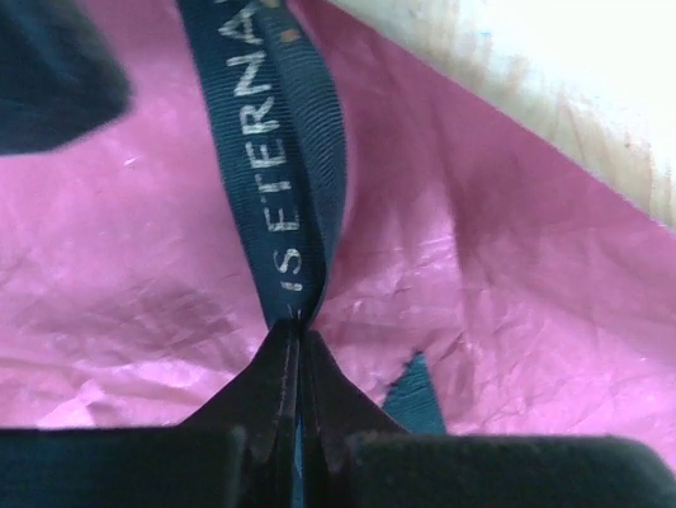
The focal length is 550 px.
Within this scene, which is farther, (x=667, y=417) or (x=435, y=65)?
(x=667, y=417)

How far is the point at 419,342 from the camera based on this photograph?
0.15 m

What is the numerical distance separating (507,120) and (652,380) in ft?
0.29

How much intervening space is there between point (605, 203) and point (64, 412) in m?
0.17

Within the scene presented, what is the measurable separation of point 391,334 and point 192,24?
0.306ft

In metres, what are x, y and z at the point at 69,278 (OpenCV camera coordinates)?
(-0.076, 0.007, 0.149)

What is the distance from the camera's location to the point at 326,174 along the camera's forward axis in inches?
5.20

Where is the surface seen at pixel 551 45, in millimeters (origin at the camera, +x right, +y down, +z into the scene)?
(44, -44, 118)

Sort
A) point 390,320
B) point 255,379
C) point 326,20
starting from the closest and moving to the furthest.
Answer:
point 255,379 < point 326,20 < point 390,320

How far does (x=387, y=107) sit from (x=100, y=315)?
0.10 metres

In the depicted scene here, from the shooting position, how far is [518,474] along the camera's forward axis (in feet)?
0.11

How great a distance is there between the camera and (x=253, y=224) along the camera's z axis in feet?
0.46

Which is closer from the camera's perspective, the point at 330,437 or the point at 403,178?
the point at 330,437

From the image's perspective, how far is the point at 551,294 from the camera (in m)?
0.15

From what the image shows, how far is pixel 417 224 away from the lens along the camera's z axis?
0.14m

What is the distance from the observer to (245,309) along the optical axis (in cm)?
15.5

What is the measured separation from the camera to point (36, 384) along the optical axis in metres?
0.16

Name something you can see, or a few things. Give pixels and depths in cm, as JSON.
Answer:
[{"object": "black ribbon", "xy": [282, 145], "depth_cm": 12.8}, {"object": "paper", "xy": [9, 286], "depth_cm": 15.0}]
